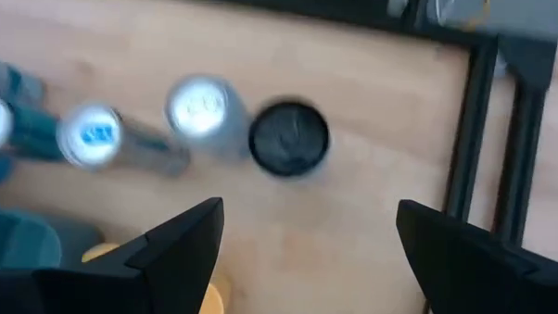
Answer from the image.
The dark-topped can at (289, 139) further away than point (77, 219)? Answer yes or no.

no

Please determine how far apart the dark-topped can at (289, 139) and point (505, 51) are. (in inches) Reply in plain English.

A straight line from the dark-topped can at (289, 139) to point (505, 51) would be 11.8 inches long.

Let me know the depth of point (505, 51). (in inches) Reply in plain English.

The range from the camera to point (505, 51) is 12.8 inches.

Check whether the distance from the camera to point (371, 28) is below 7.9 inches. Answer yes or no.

no

